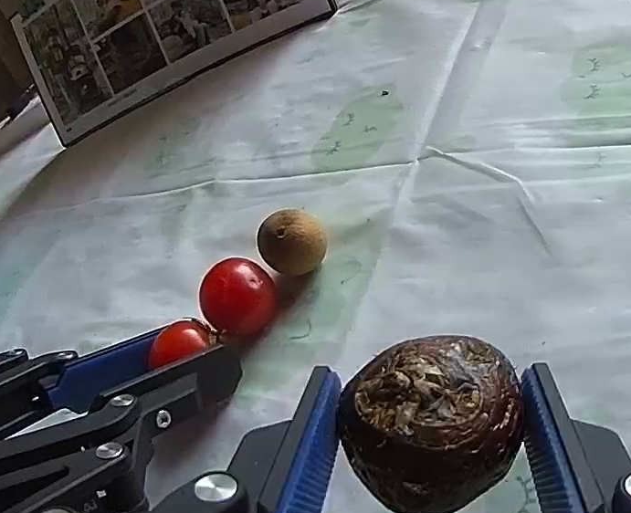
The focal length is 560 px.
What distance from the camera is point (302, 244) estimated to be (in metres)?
0.205

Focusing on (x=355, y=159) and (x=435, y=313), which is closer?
(x=435, y=313)

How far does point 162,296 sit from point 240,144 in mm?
106

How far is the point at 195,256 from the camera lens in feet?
0.863

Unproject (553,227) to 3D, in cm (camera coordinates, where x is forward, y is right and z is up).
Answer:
(17.2, 7.8, 0.9)

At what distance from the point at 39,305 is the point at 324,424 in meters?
0.269

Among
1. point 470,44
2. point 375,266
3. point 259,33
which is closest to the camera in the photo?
point 375,266

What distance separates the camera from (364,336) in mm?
183

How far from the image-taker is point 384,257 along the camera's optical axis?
202mm

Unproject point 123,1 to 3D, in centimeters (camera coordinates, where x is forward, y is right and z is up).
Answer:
(42.8, -17.4, 21.2)

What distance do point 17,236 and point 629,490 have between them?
1.498 ft

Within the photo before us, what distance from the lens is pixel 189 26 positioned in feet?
1.409

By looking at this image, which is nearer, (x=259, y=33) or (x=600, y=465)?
(x=600, y=465)

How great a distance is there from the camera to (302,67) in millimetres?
353

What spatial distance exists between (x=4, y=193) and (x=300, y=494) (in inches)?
21.89

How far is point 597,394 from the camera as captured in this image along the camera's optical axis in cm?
12.9

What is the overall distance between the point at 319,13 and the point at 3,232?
330mm

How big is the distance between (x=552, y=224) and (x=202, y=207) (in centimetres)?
18.0

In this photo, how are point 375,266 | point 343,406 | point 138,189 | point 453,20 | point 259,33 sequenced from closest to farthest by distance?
point 343,406
point 375,266
point 453,20
point 138,189
point 259,33

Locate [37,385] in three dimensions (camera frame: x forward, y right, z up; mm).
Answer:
(181, -102, -46)

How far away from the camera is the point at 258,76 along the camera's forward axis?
376 millimetres

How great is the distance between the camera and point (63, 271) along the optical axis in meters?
0.326

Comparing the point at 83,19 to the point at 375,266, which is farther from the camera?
the point at 83,19
